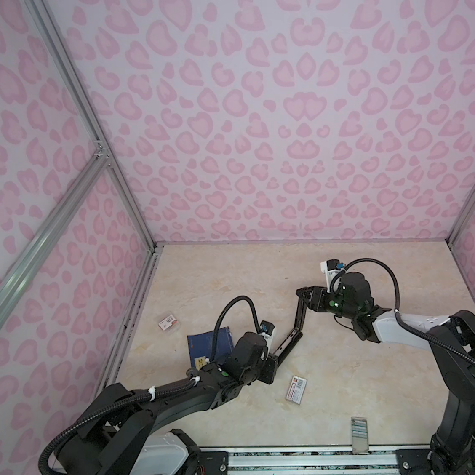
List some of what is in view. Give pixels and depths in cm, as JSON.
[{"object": "small red white staple box", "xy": [169, 321], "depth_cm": 97.2}]
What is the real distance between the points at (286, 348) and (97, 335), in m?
0.566
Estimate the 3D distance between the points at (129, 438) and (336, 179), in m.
0.917
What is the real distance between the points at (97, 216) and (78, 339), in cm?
35.8
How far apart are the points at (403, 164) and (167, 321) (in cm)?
90.0
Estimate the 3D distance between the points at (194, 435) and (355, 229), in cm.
88.1
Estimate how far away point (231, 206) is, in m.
1.134
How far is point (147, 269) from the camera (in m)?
1.189
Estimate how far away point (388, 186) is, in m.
1.086
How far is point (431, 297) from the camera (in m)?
1.074
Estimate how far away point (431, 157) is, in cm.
100.3
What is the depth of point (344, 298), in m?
0.777
